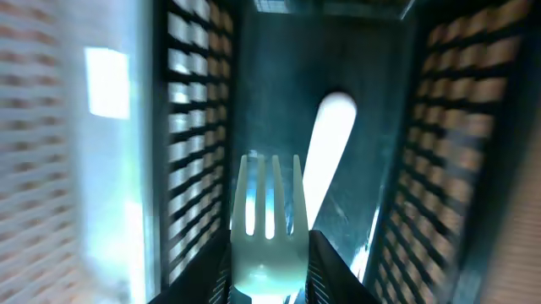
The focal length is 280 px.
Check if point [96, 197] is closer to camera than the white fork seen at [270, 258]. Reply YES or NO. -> NO
